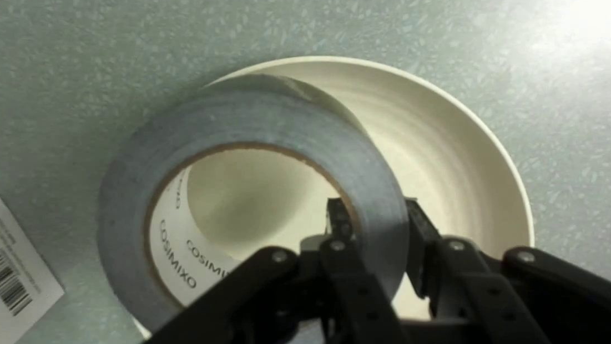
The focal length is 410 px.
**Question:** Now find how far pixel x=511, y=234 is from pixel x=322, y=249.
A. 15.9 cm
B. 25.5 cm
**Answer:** A

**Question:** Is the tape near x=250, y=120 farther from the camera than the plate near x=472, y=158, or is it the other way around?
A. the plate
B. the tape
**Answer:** A

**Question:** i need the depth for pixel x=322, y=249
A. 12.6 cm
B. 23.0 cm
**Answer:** A

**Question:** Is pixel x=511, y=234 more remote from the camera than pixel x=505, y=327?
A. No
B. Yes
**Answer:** B

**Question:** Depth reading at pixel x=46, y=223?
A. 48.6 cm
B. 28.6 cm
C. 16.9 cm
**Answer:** B

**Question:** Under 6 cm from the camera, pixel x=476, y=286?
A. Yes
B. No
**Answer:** B

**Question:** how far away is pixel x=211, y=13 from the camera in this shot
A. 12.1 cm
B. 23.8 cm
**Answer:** B

